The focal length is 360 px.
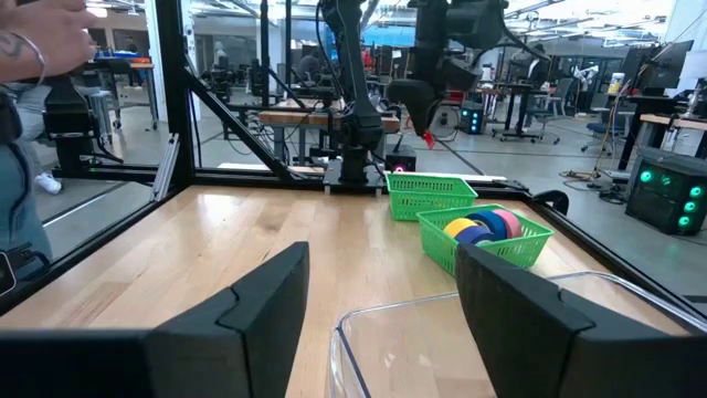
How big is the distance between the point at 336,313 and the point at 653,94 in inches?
165.76

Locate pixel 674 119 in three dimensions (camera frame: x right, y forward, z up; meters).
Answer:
(2.466, 2.714, 0.607)

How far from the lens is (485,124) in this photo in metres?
4.916

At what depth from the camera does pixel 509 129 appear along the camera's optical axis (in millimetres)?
4968

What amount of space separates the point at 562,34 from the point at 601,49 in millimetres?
491

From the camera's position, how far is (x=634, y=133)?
341.9 cm

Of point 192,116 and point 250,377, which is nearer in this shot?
point 250,377

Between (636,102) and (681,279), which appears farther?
(636,102)

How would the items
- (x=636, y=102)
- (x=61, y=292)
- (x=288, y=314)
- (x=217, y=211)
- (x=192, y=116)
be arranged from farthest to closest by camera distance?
(x=636, y=102), (x=192, y=116), (x=217, y=211), (x=61, y=292), (x=288, y=314)

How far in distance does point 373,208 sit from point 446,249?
0.234 m

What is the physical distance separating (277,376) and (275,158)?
0.705m

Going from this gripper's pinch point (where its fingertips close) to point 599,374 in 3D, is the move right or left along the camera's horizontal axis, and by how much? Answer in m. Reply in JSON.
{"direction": "right", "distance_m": 0.026}

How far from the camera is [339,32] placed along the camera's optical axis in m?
0.703

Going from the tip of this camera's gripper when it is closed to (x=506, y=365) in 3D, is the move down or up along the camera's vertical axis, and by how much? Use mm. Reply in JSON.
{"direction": "down", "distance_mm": 18}

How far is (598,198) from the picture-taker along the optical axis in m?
3.385

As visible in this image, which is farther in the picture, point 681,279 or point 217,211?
point 681,279

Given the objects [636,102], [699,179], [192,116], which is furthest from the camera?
[636,102]

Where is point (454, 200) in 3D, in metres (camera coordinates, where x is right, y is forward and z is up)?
(0.183, 0.641, -0.002)

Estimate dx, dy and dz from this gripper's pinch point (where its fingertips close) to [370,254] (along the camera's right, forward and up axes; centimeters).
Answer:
(1.5, 40.0, -6.0)

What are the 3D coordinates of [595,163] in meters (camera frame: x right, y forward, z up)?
(2.744, 3.999, 0.409)

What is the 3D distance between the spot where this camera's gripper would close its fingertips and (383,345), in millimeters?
264

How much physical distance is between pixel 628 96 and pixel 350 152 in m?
3.702

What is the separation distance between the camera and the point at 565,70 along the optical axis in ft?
14.795

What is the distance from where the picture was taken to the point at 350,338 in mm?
348

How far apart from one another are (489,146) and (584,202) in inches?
58.96

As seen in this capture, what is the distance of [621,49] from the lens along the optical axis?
4.256 meters

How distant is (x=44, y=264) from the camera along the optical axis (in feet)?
1.412
